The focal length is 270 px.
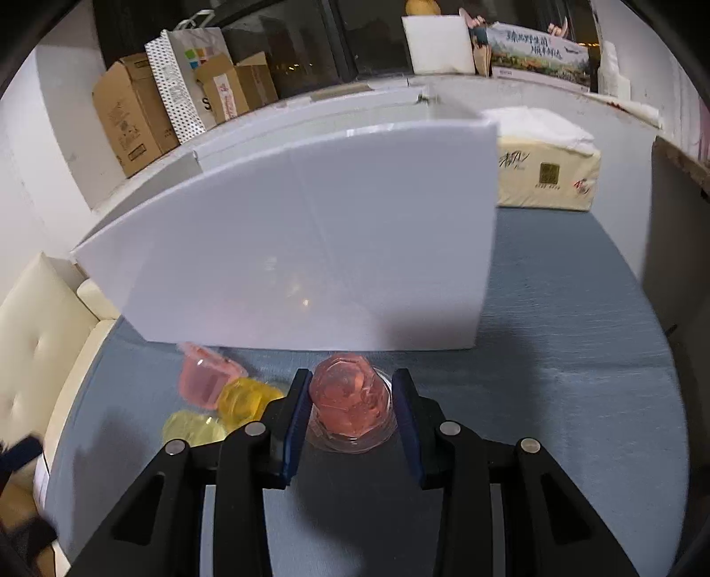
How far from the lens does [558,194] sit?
199 mm

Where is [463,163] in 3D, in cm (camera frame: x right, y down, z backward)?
(3.4, -4.3, -6.9)

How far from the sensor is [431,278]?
10.8 cm

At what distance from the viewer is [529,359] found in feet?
0.427

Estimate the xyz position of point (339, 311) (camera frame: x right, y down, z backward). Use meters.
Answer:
(-0.005, 0.002, -0.132)

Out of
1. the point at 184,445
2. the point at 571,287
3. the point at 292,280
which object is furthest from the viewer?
the point at 571,287

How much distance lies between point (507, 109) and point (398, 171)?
0.217m

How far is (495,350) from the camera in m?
0.140

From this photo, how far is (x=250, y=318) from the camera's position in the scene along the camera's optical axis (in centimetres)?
14.7

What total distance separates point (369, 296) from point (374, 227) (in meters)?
0.037

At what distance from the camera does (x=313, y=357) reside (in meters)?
0.165

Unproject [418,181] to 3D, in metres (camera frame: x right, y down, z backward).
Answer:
(0.021, -0.039, -0.077)

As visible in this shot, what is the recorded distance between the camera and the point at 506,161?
0.629 feet

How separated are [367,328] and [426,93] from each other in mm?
225

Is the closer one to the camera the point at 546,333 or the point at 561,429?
the point at 561,429

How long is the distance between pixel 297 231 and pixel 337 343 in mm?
76

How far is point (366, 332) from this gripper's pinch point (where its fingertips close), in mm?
28

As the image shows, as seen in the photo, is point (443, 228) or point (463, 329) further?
point (463, 329)

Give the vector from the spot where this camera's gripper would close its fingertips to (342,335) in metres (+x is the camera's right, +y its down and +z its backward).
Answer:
(-0.005, -0.021, -0.019)

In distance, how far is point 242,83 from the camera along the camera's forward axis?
20.36 inches

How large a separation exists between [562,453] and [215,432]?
7.22 inches

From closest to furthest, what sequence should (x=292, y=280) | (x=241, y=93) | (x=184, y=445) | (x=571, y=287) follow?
(x=184, y=445), (x=292, y=280), (x=571, y=287), (x=241, y=93)

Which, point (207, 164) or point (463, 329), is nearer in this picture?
point (463, 329)

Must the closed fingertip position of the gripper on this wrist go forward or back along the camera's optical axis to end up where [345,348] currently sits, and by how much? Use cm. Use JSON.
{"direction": "forward", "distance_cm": 2.9}

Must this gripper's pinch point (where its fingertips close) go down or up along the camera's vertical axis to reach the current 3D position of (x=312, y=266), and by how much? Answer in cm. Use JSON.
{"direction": "up", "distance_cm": 5.3}

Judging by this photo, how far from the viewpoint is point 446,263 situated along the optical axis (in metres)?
0.101

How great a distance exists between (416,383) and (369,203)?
0.318ft
